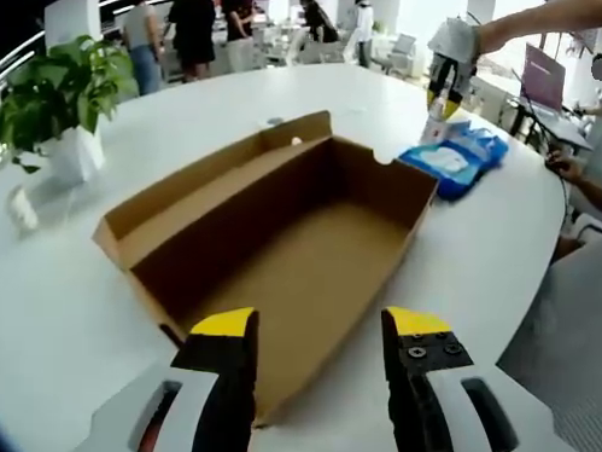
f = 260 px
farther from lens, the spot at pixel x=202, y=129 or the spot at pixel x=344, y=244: The spot at pixel x=202, y=129
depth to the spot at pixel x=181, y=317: 23.2 cm
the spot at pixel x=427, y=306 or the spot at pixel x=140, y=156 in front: The spot at pixel x=427, y=306
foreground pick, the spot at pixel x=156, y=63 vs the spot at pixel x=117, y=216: The spot at pixel x=117, y=216
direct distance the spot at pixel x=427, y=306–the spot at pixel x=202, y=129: 55.9 cm
